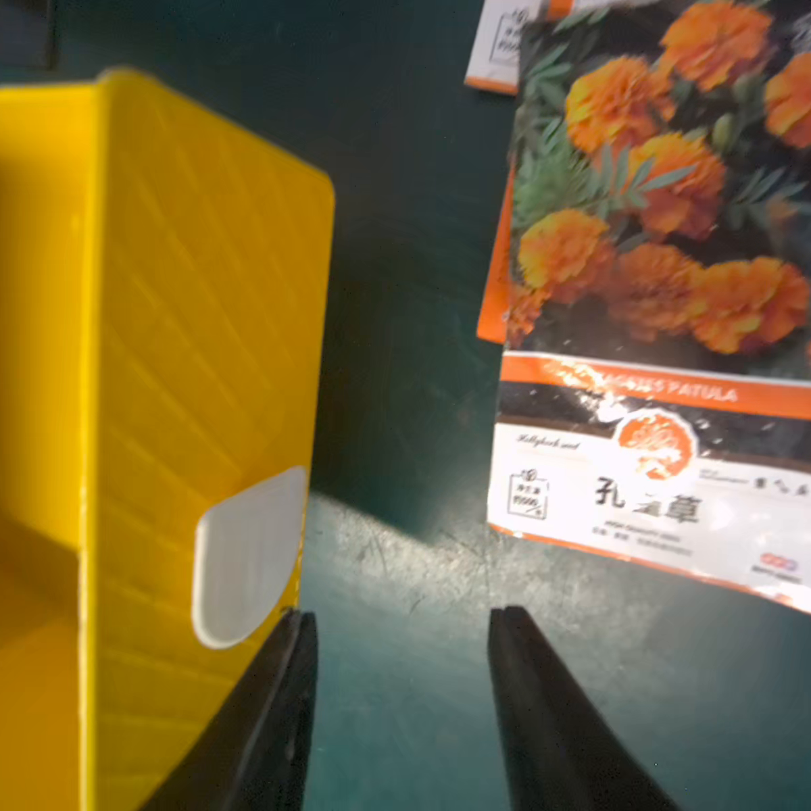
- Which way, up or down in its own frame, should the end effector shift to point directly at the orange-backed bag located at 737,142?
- up
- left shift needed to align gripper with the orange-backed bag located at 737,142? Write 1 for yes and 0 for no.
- 0
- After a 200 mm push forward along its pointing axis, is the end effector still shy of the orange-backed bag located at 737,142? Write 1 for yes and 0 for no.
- 0
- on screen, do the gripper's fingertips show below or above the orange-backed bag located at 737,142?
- below
